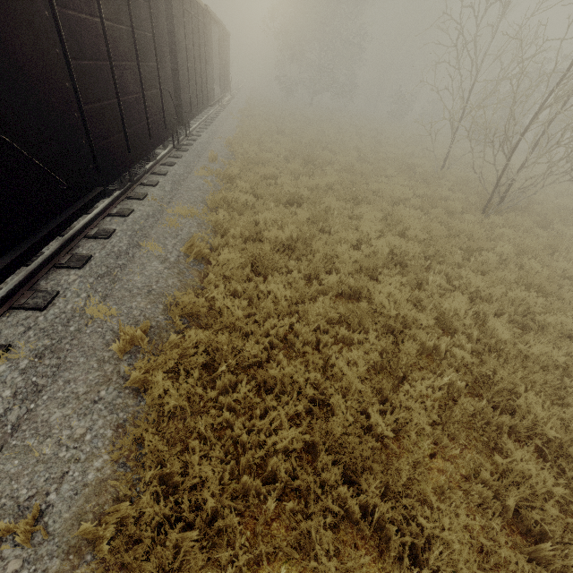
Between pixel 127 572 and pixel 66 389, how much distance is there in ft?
6.24

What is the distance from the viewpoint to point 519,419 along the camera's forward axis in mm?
3725

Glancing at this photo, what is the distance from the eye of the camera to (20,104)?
2.94 metres

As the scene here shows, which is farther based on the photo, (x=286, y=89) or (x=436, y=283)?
(x=286, y=89)

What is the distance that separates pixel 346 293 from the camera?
5898mm

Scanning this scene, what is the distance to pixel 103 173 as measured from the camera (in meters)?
4.64

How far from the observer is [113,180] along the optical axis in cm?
497

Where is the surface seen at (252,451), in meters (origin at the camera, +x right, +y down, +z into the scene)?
(-0.37, 1.84, 3.18)

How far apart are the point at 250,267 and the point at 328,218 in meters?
3.30

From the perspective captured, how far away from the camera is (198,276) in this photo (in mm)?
5637

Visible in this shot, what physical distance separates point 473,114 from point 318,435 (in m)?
33.5

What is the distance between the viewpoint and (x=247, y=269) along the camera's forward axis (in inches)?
227

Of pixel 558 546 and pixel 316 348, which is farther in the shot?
pixel 316 348

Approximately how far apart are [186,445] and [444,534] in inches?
107

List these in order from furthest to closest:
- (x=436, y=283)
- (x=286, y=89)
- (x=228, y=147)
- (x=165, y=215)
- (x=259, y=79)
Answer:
(x=259, y=79)
(x=286, y=89)
(x=228, y=147)
(x=165, y=215)
(x=436, y=283)

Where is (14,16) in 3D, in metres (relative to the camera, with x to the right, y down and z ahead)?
(-2.68, -2.67, 2.83)

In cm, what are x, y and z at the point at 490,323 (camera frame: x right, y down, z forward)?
(365, 67, 513)

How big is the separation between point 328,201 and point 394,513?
25.6 feet

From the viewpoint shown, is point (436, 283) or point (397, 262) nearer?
point (436, 283)

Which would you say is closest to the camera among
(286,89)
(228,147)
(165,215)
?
(165,215)

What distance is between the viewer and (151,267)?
5301 millimetres

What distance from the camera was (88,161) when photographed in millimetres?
4164

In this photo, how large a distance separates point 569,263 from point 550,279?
226 cm
